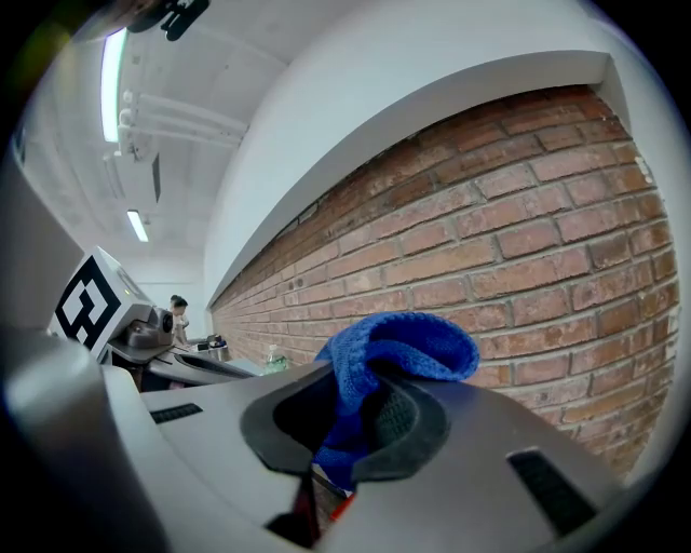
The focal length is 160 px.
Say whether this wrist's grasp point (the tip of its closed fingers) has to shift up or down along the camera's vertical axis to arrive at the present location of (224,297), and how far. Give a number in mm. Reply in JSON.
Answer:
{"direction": "down", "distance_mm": 200}

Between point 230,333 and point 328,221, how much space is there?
6.208ft

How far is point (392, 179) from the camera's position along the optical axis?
1.201 feet

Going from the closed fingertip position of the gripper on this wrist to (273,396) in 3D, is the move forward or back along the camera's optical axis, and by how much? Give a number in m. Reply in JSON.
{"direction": "back", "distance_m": 0.050}

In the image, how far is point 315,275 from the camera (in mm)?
555

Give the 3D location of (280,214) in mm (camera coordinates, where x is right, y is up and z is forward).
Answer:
(-233, 223, 536)

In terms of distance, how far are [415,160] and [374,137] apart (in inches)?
4.34

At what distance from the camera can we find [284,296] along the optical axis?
701 mm

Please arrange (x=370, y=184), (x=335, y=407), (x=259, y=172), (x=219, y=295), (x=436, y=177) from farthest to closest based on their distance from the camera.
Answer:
1. (x=219, y=295)
2. (x=259, y=172)
3. (x=370, y=184)
4. (x=436, y=177)
5. (x=335, y=407)

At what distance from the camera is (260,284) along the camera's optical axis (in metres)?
0.90

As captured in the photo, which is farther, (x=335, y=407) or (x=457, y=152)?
(x=457, y=152)

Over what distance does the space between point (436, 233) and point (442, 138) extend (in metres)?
0.23

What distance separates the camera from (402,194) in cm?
35.1

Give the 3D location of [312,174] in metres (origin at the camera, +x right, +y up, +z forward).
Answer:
(-0.088, 0.269, 0.382)

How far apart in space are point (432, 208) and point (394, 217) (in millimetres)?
89

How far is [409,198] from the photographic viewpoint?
1.114ft

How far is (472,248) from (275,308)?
2.609 feet

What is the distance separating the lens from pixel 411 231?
1.111 ft

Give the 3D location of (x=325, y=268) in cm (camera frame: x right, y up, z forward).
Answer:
(-6.6, 3.0, 52.0)

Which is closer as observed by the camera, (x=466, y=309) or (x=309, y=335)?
(x=466, y=309)

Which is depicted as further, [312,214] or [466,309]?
[312,214]

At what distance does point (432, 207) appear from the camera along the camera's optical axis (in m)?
0.31

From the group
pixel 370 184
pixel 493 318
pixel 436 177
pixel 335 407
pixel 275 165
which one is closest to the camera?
pixel 335 407

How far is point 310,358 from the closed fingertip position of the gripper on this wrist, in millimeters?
550

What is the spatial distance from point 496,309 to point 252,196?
3.098ft

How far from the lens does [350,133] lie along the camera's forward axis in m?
0.28

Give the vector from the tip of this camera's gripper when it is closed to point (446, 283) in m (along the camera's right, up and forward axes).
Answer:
(0.202, 0.042, 0.184)
